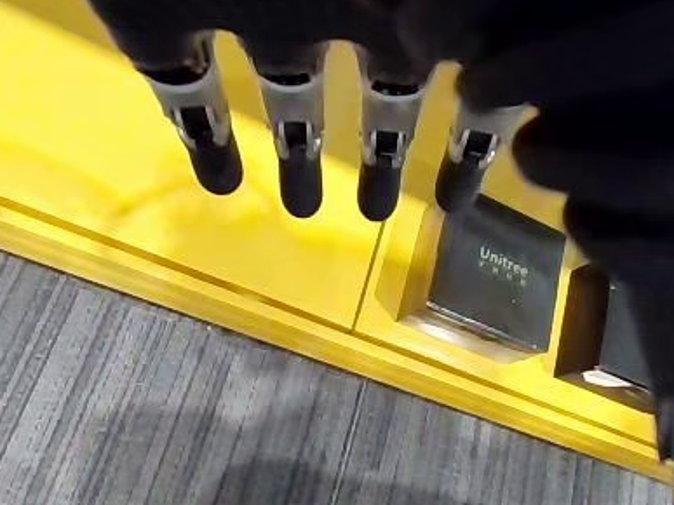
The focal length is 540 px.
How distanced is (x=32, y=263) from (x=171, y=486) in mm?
258

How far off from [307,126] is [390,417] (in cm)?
49.0

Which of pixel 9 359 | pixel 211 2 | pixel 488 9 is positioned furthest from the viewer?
pixel 9 359

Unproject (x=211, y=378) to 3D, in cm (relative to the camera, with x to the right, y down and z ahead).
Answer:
(-13.2, 13.3, 56.1)

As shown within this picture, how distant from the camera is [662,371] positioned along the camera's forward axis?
68 mm

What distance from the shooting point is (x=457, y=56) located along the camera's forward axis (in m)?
0.067

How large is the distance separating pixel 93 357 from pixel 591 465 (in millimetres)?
595

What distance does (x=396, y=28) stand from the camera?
7.2cm

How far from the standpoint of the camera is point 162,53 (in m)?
0.099

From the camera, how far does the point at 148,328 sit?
55.9cm

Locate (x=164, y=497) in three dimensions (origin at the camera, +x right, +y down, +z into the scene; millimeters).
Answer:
(-172, 244, 517)

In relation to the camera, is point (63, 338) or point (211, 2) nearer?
point (211, 2)

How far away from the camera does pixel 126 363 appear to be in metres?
0.547

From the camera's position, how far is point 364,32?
0.080m

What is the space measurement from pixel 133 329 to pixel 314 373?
192mm

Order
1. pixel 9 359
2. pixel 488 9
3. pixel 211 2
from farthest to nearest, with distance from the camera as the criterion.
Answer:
pixel 9 359 → pixel 211 2 → pixel 488 9

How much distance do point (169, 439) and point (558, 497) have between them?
465 millimetres

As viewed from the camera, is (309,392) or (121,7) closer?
(121,7)

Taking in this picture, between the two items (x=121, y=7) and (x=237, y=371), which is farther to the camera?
(x=237, y=371)

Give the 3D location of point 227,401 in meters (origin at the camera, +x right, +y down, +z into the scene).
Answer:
(-0.116, 0.157, 0.560)

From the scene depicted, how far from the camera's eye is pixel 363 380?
0.596 m

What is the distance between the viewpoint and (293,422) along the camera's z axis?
57.1 centimetres

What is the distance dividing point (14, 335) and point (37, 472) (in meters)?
0.133
